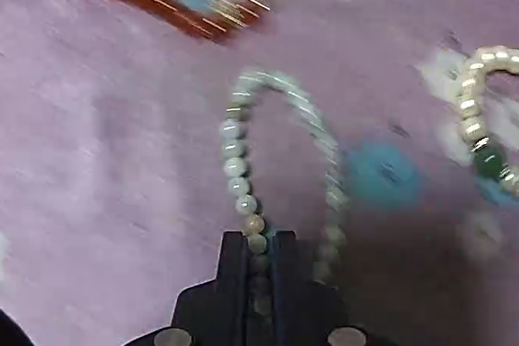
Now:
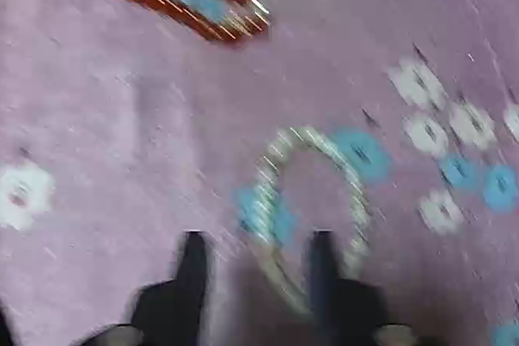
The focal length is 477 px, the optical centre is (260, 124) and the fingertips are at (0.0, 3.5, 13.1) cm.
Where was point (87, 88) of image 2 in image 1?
[37, 114]
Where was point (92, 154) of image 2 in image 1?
[48, 201]
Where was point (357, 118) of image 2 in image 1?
[383, 129]
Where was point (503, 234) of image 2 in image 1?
out of view
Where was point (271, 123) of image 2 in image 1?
[275, 143]
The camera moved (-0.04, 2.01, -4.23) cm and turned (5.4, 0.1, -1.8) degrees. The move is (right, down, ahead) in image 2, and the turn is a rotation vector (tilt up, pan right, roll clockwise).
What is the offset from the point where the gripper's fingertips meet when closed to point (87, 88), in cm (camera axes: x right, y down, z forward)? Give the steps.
Same point in image 1: (37, 114)
Lens distortion: large, but it mostly cancels out here
With the camera's turn undone = (37, 114) rotated by (-5.4, -0.1, 1.8) degrees = (35, 152)
Disparity in y = 152 - 88 = 64 px
Pixels from centre = 152 - 124 = 28 px
Depth = (focal length × move down - pixels from centre × move ahead) / disparity = (477 × 2.01 - 28 × (-4.23)) / 64 = (958.77 - (-118.44)) / 64 = 1077.21 / 64 = 16.8 cm
Right of the camera ≈ -6.4 cm
Down from the camera ≈ -1.3 cm
Offset = (right, down, depth) - fingertips = (-6.4, -1.3, 16.8) - (0.0, 3.5, 13.1) = (-6.4, -4.8, 3.7) cm
Between the fingers? no
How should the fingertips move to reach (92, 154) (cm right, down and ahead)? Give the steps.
Same point in image 1: (48, 201)
Lens distortion: large, but it mostly cancels out here
With the camera's turn undone = (48, 201) rotated by (-5.4, -0.1, 1.8) degrees = (40, 241)
Disparity in y = 241 - 154 = 87 px
Pixels from centre = 241 - 124 = 117 px
Depth = (focal length × move down - pixels from centre × move ahead) / disparity = (477 × 2.01 - 117 × (-4.23)) / 87 = (958.77 - (-494.91)) / 87 = 1453.68 / 87 = 16.7 cm
Right of the camera ≈ -6.2 cm
Down from the camera ≈ 1.1 cm
Offset = (right, down, depth) - fingertips = (-6.2, 1.1, 16.7) - (0.0, 3.5, 13.1) = (-6.2, -2.4, 3.6) cm
Between the fingers? no
